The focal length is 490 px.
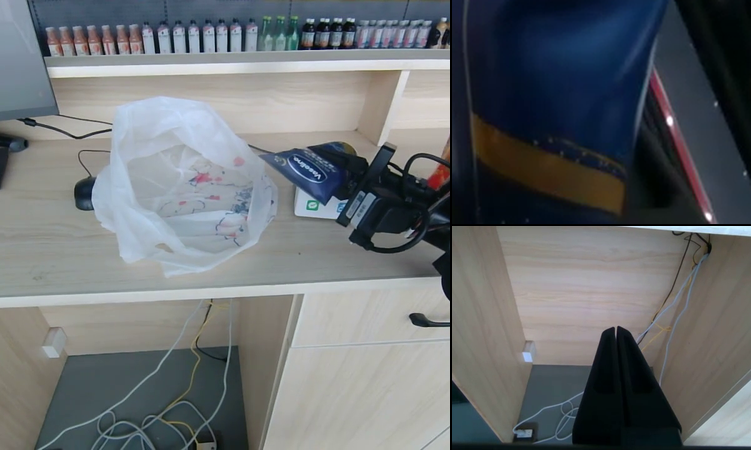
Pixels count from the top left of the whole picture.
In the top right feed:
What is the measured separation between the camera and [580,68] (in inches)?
2.18

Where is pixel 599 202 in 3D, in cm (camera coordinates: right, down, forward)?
(-0.1, 1.2, 6.7)

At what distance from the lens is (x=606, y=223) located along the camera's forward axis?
7.0 centimetres

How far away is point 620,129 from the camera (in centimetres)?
6.3

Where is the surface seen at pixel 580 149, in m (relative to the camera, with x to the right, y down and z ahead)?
(-0.003, 0.005, 0.061)

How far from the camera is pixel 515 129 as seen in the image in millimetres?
57

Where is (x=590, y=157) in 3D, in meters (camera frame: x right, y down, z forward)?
(-0.002, 0.006, 0.062)

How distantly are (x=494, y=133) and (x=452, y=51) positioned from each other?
11mm

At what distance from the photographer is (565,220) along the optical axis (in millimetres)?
66

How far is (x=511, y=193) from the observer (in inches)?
2.46

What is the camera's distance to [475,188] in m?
0.06

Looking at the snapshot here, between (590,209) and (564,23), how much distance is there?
0.087 feet

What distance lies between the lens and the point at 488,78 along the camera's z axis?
0.176ft

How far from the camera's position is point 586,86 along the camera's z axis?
5.7 centimetres
